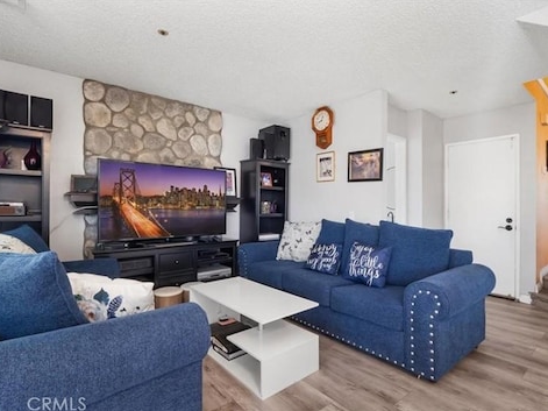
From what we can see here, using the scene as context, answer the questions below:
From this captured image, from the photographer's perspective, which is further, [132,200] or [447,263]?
[132,200]

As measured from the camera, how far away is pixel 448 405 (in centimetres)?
172

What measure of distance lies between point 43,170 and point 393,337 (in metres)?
3.06

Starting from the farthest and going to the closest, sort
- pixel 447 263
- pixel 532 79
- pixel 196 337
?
pixel 532 79 > pixel 447 263 > pixel 196 337

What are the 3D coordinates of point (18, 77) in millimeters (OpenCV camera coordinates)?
(-2327, -1166, 2933)

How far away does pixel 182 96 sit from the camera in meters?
3.68

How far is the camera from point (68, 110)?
3182mm

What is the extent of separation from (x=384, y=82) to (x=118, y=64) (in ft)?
8.31

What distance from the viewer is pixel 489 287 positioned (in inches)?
89.4

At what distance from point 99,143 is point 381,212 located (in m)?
3.08

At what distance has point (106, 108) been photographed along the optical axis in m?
3.38

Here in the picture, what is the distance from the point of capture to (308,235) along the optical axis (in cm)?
349

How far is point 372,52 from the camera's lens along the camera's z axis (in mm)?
2545

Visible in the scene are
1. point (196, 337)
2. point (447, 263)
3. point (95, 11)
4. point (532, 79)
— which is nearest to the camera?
point (196, 337)

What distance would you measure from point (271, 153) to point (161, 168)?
59.1 inches

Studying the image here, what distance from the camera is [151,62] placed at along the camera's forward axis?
2.81 m

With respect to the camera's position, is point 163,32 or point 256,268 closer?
point 163,32

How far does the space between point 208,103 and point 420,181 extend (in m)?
2.86

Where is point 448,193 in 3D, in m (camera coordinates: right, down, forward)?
(2.42, -0.16, 4.30)

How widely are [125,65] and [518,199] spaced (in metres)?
4.49

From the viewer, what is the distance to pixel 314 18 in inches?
82.0

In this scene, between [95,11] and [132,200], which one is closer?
[95,11]

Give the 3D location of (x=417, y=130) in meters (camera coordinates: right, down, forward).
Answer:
(1.88, -0.97, 4.07)
